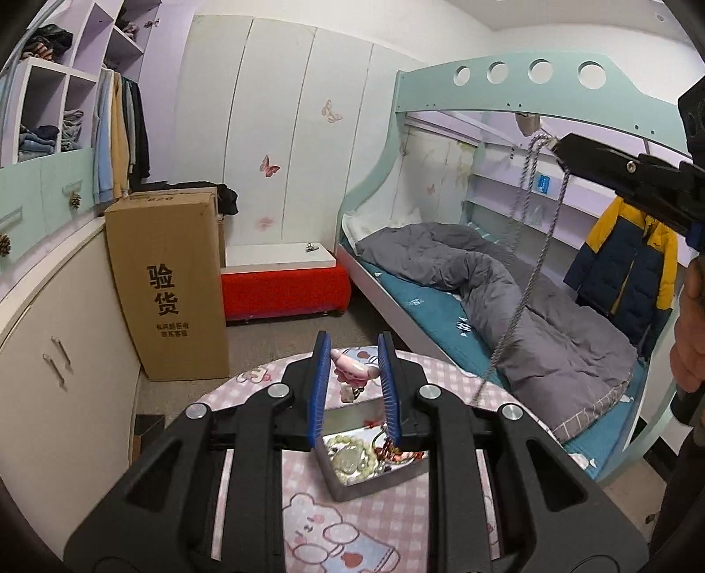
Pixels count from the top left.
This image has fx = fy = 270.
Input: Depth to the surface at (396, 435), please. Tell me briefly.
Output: The depth is 68 mm.
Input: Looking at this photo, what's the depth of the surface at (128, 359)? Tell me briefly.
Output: Estimated at 840 mm.
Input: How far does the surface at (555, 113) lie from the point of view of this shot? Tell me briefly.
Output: The surface at (555, 113) sits about 623 mm away.
